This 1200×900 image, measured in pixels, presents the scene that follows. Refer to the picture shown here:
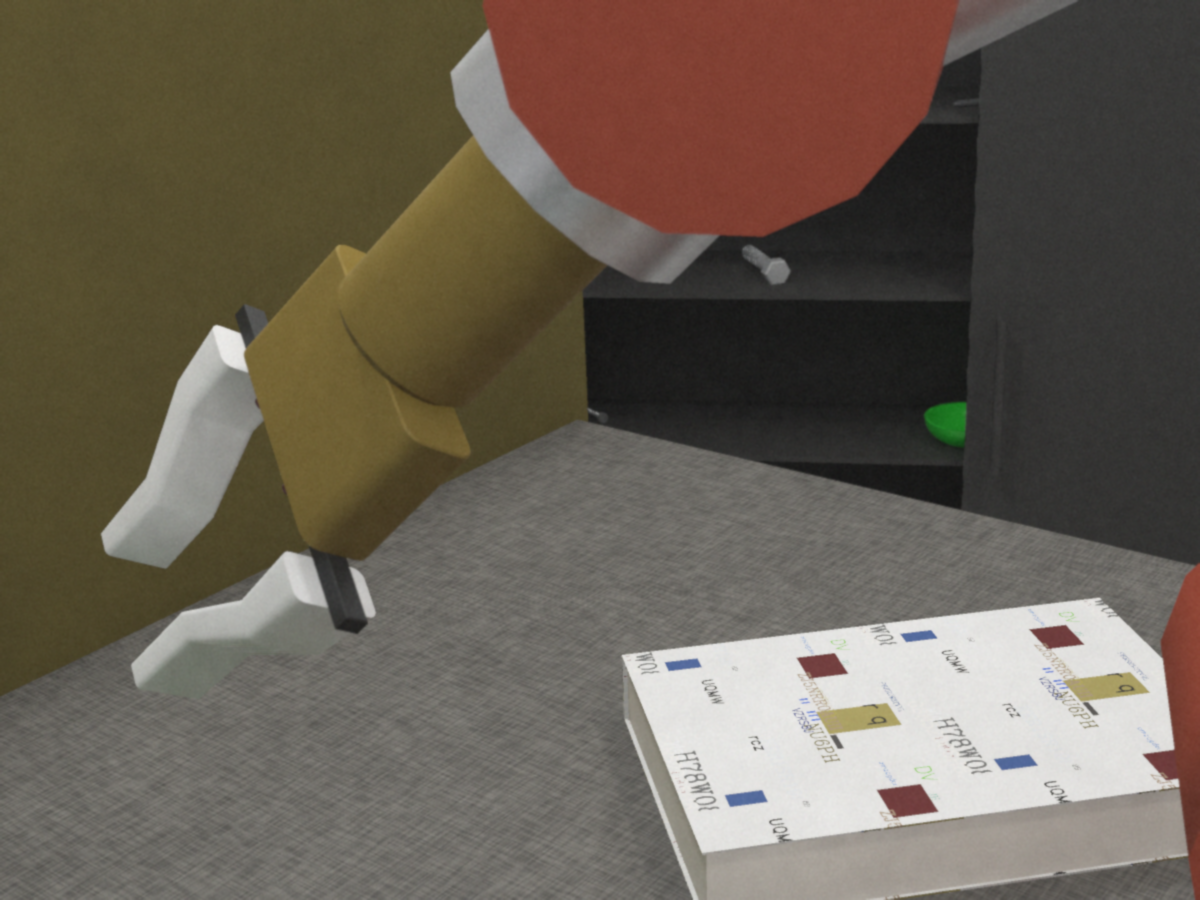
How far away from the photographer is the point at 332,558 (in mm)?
477

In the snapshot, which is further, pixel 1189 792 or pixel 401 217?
pixel 401 217

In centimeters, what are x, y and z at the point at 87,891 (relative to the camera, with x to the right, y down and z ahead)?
(-20.9, 18.0, 69.1)

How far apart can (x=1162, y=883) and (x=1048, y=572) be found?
0.927 ft

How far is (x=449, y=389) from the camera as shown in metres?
0.465

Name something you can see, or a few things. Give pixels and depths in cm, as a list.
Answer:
- book (910,755): 69.9 cm

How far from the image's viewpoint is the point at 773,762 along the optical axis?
27.49 inches

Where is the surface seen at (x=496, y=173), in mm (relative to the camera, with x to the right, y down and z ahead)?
(-27, -71, 436)

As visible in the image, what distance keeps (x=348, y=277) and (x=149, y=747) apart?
40.0 centimetres

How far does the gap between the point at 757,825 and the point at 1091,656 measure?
20.5 cm

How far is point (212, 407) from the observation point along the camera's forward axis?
52.8cm

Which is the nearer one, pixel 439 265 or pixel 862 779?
pixel 439 265

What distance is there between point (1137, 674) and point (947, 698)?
0.291 feet

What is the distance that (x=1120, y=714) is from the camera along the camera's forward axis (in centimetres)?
72.3

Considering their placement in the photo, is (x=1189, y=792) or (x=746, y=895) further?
(x=746, y=895)

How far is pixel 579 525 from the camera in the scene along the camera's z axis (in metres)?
1.014

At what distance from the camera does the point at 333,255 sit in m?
0.495

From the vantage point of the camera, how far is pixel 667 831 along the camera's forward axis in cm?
71.3
